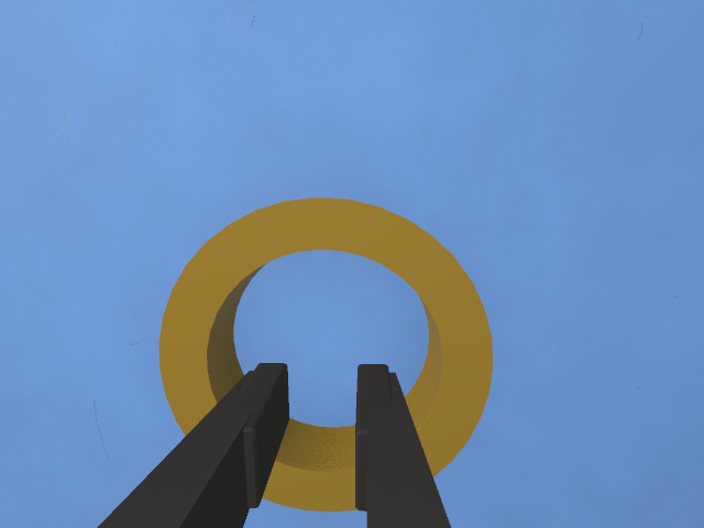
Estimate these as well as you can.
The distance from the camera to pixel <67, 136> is 12.5 centimetres.
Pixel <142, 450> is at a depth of 14.5 centimetres.
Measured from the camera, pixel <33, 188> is 12.8 centimetres away.
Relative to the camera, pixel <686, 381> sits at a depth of 13.4 centimetres.
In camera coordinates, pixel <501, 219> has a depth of 12.6 centimetres.
